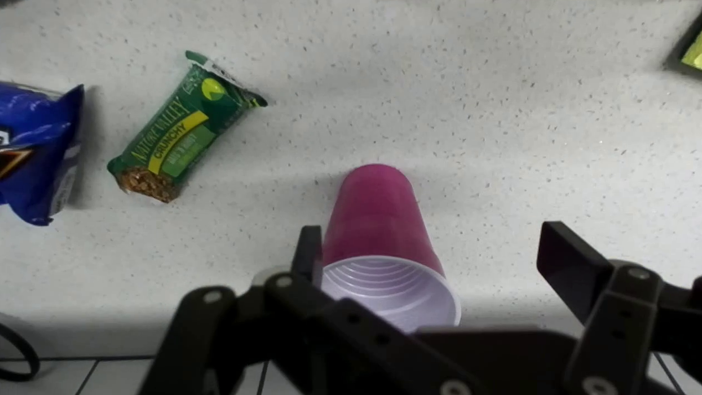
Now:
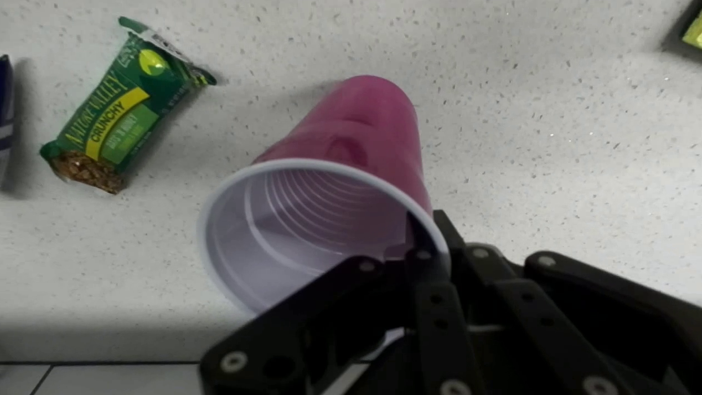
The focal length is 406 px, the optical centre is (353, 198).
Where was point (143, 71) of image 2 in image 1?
[204, 97]
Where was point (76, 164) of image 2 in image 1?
[136, 177]
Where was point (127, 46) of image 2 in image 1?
[192, 76]
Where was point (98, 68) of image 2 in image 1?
[160, 93]
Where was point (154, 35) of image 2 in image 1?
[213, 65]
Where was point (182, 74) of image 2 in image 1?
[238, 98]
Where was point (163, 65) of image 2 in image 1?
[222, 91]
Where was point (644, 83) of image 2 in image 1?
[647, 98]
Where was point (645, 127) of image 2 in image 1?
[649, 136]
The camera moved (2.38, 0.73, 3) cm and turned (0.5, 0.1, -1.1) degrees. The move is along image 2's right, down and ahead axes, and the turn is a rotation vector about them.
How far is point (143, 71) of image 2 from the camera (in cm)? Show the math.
Match in image 1: (204, 97)
Lens distortion: small
With the camera's turn undone = (204, 97) rotated by (-0.5, -0.1, 1.1) degrees = (205, 98)
Disparity in x = 205 - 143 = 62 px
Pixels from centre = 205 - 353 = -148 px
Depth = (focal length × move right - pixels from centre × move ahead) / disparity = (406 × 2.38 - (-148) × 3) / 62 = (966.28 - (-444)) / 62 = 1410.28 / 62 = 22.7 cm
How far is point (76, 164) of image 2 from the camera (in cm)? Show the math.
Match in image 1: (136, 177)
Lens distortion: small
With the camera's turn undone = (136, 177) rotated by (-0.5, -0.1, 1.1) degrees = (136, 176)
Disparity in x = 136 - 76 = 60 px
Pixels from centre = 136 - 353 = -217 px
Depth = (focal length × move right - pixels from centre × move ahead) / disparity = (406 × 2.38 - (-217) × 3) / 60 = (966.28 - (-651)) / 60 = 1617.28 / 60 = 27.0 cm
